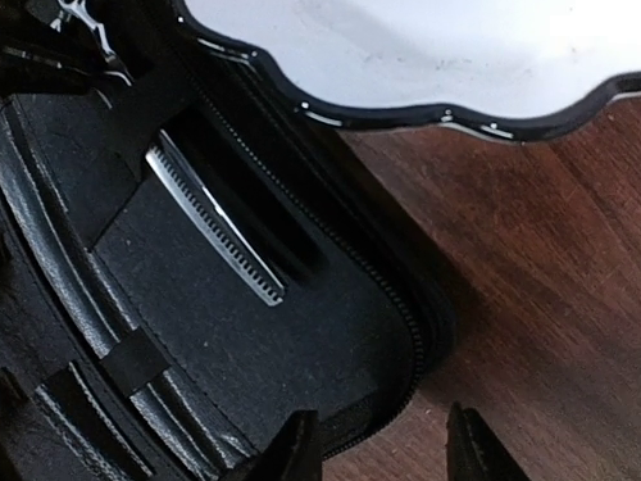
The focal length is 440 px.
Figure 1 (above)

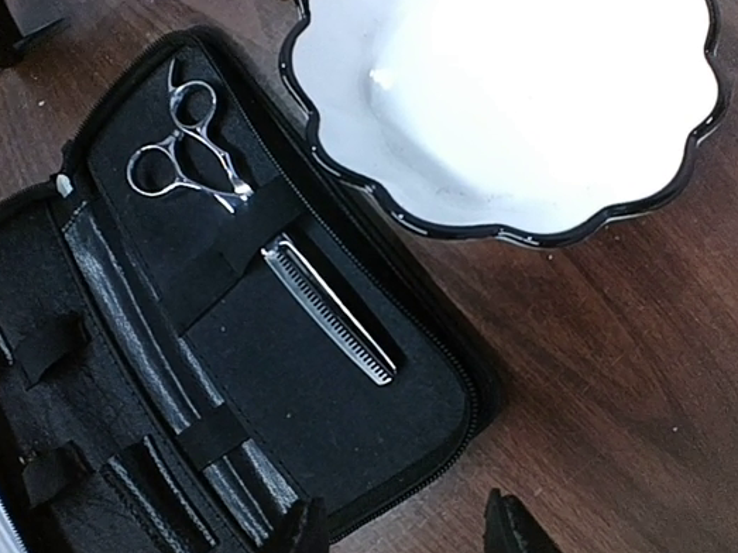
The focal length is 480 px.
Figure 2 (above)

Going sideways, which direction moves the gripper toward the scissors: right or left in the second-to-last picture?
Left.
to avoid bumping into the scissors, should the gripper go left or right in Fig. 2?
Right.
